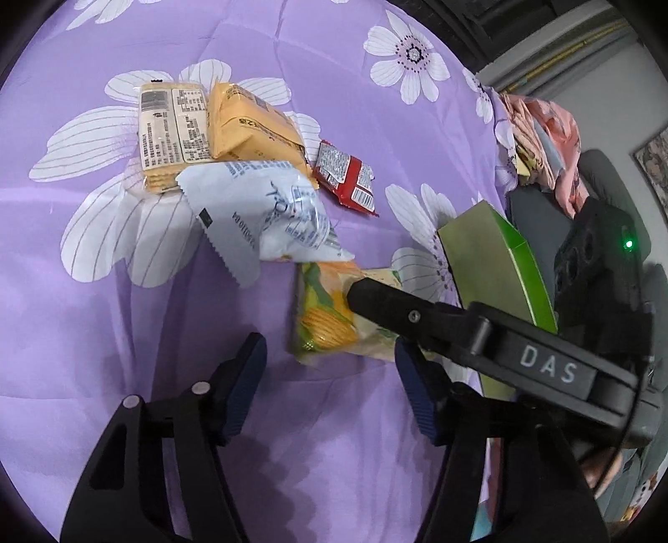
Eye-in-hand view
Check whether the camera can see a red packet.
yes

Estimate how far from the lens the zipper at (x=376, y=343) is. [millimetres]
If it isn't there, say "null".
null

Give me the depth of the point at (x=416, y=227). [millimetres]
The depth of the point at (x=416, y=227) is 259 mm.

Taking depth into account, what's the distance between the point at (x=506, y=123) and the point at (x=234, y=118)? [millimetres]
The 3D distance between the point at (x=506, y=123) and the point at (x=234, y=118) comes to 795 mm.

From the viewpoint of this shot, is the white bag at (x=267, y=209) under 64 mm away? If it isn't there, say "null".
no

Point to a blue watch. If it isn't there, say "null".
null

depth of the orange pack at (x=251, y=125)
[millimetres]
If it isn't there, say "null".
As far as I can tell, the orange pack at (x=251, y=125) is 121 mm from the camera.

